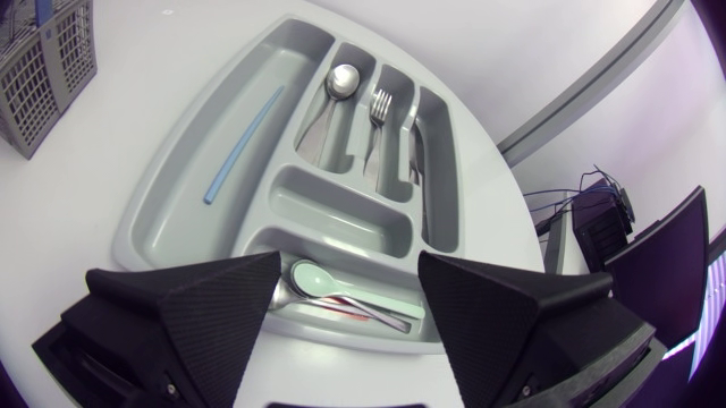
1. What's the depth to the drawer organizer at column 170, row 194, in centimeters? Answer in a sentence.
From the viewpoint of this photo, the drawer organizer at column 170, row 194 is 17cm away.
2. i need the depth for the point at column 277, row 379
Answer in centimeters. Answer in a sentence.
Along the camera's viewing axis, the point at column 277, row 379 is 15cm out.
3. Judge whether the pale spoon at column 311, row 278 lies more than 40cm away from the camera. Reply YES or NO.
NO.
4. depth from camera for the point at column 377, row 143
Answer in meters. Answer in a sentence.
Along the camera's viewing axis, the point at column 377, row 143 is 0.31m out.
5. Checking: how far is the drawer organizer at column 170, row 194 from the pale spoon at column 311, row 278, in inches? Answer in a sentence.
A string stretched from the drawer organizer at column 170, row 194 to the pale spoon at column 311, row 278 would measure 5in.
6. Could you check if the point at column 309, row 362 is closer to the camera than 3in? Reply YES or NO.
NO.
